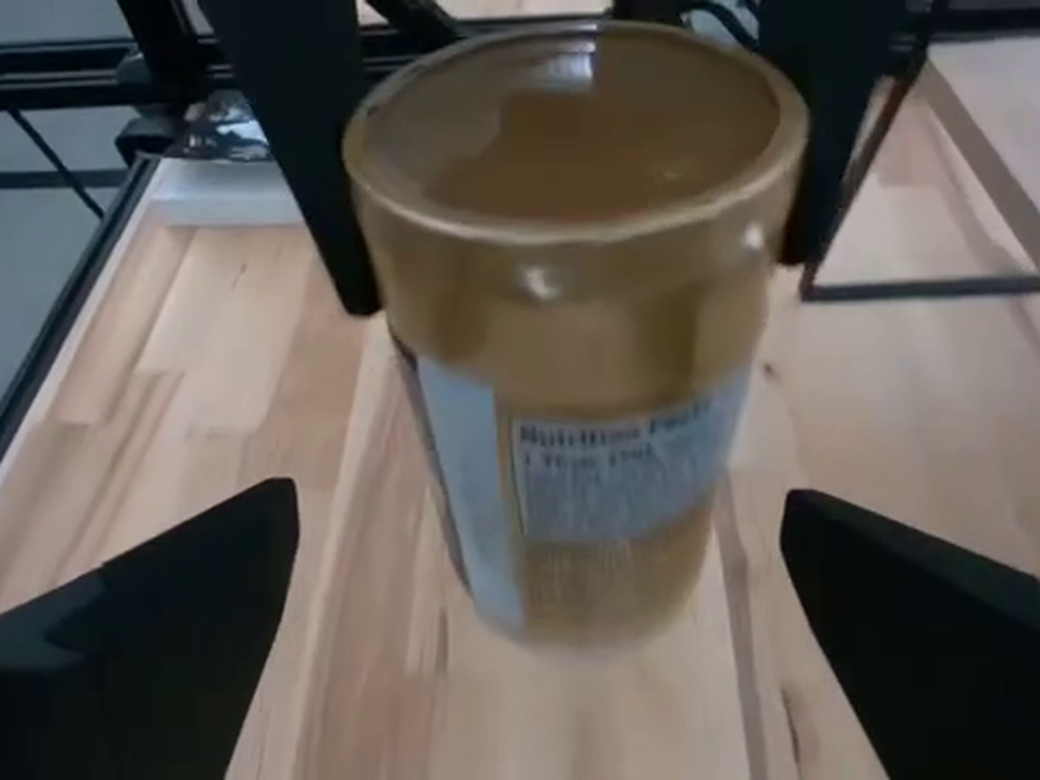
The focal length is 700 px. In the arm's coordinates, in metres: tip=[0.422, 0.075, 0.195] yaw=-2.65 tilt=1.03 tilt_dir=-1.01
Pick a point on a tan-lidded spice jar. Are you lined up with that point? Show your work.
Tan-lidded spice jar: pixel (573, 326)
Going straight down, the gripper lands at: (546, 517)
Offset right in the picture ~ 0.005 m
Offset up in the picture ~ 0.002 m
Picture right, in the arm's axes = (cos(yaw), sin(yaw)) = (cos(-2.65), sin(-2.65)) = (-0.882, -0.472)
Picture up, in the arm's axes = (-sin(yaw), cos(yaw)) = (0.472, -0.882)
Move = offset right * picture right + offset up * picture up = 0.005 * (-0.882, -0.472) + 0.002 * (0.472, -0.882) = (-0.003, -0.004) m
Goal = tip + move = (0.422, 0.075) + (-0.003, -0.004) = (0.419, 0.071) m
Length of the move = sqrt((-0.003)**2 + (-0.004)**2) = 0.005 m
Lined up (within 0.02 m)? 0.005 < 0.02, so yes
